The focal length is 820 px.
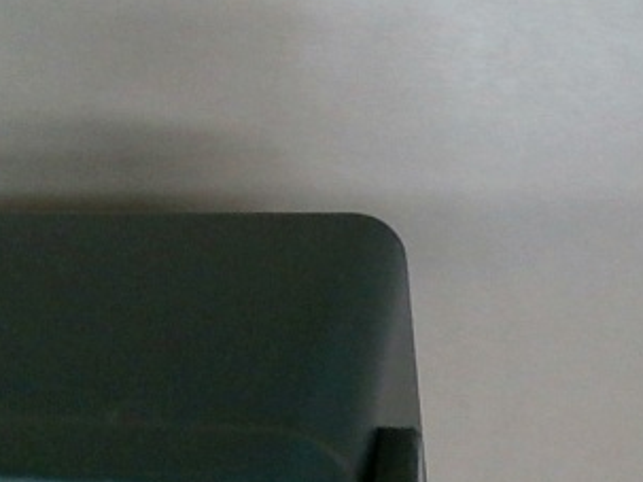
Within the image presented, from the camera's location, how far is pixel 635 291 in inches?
15.85

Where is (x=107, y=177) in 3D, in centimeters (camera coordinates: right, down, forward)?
(-9.8, -3.0, 39.4)

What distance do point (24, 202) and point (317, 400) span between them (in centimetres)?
30.3

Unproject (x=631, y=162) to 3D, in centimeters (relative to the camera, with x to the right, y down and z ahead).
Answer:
(15.1, -3.8, 38.5)

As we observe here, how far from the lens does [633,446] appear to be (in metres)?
0.424

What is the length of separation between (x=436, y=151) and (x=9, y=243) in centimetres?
23.5

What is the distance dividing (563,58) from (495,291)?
0.389ft

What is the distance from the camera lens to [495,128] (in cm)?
38.3

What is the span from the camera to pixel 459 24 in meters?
0.370

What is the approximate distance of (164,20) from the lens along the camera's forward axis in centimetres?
37.3

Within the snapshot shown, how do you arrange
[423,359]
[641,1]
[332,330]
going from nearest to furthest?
[332,330], [641,1], [423,359]

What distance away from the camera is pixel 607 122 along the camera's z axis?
38.1 cm

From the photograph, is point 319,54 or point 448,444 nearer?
point 319,54

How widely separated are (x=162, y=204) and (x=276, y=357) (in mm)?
266

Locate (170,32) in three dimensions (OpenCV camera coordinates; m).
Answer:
(-0.067, -0.094, 0.375)

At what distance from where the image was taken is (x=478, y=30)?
0.371 meters

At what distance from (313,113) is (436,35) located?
0.223 feet

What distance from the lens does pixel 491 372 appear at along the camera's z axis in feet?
1.360

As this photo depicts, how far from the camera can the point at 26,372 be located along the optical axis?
140 millimetres

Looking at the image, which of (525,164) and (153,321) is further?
(525,164)

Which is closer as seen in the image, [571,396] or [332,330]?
[332,330]

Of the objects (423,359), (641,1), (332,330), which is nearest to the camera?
(332,330)

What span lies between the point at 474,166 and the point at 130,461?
294 mm
